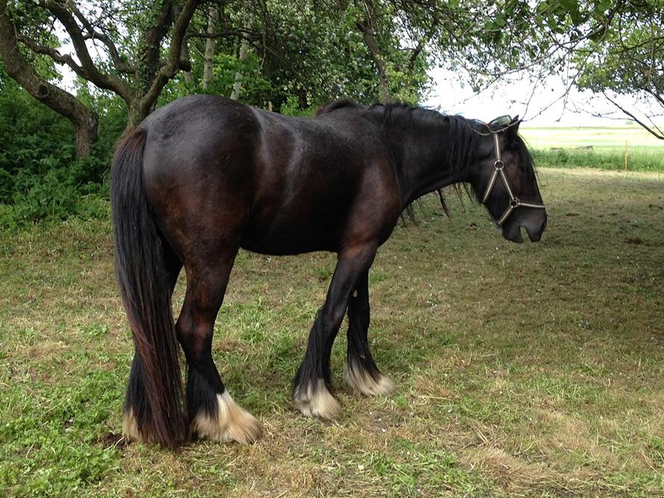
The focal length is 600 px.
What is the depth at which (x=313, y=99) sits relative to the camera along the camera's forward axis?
972 cm

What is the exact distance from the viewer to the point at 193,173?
3.09 meters

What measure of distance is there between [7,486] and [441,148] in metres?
3.17

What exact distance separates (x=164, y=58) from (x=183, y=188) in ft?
28.8

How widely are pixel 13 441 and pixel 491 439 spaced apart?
8.69 ft

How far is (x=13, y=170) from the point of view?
894cm

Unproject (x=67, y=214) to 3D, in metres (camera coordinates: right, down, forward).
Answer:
(-3.83, -0.50, 8.54)

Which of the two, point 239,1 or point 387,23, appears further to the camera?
point 239,1

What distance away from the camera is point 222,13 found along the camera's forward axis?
10.2 meters

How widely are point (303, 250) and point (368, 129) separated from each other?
880 mm

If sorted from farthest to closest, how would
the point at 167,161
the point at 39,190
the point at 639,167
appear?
1. the point at 639,167
2. the point at 39,190
3. the point at 167,161

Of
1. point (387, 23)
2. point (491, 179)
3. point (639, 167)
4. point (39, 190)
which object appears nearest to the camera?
point (491, 179)

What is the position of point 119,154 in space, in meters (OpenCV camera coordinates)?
(-1.13, -0.50, 3.14)

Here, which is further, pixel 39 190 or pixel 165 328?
pixel 39 190

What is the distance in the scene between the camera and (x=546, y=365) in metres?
4.79

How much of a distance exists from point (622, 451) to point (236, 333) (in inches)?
117

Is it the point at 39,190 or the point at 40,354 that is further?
the point at 39,190

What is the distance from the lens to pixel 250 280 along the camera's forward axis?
7152 millimetres

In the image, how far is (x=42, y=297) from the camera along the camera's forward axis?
19.8ft

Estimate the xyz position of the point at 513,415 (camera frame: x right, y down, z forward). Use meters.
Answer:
(1.12, 1.03, 3.85)

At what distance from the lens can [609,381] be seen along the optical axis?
14.7 feet

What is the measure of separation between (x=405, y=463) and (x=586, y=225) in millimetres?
9542

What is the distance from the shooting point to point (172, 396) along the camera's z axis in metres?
3.22
